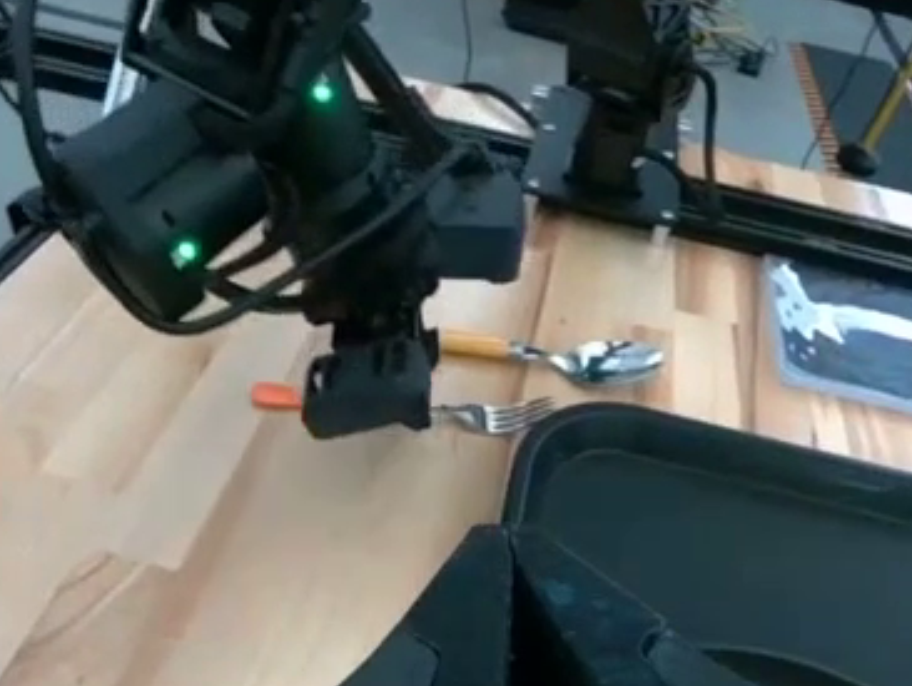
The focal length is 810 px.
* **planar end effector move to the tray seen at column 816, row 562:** 20.1 centimetres right and 17.7 centimetres down
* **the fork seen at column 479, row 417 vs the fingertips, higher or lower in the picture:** higher
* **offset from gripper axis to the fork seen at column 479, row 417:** 1.6 centimetres right and 11.8 centimetres down
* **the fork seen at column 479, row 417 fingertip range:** 38.5 centimetres
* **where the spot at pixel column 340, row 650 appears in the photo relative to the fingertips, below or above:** below
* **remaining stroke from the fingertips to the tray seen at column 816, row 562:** 29.4 centimetres
